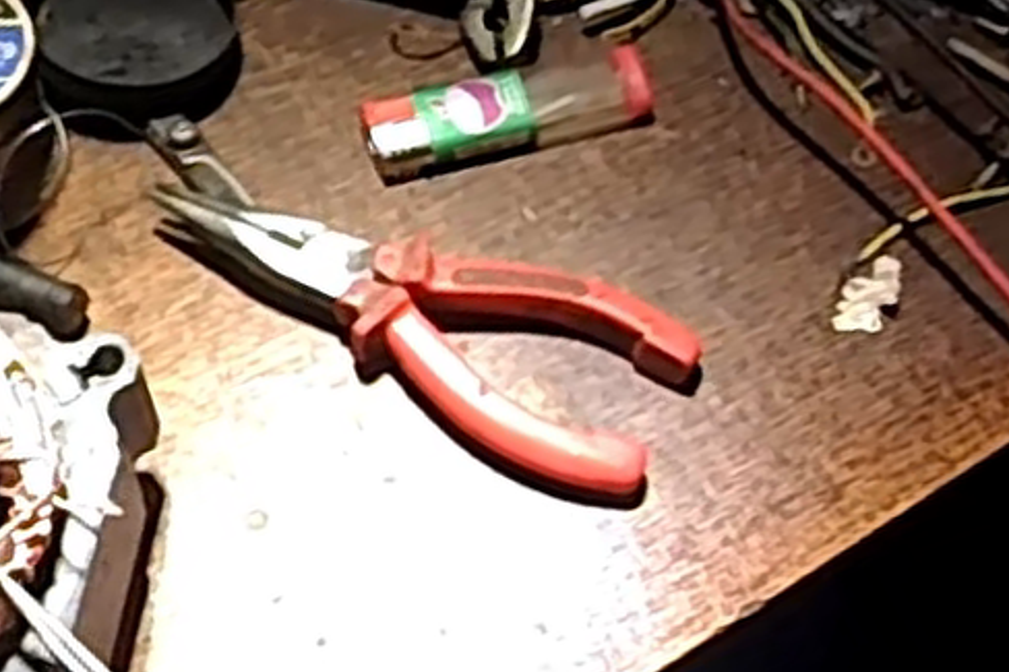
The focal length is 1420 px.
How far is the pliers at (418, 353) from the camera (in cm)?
37.3
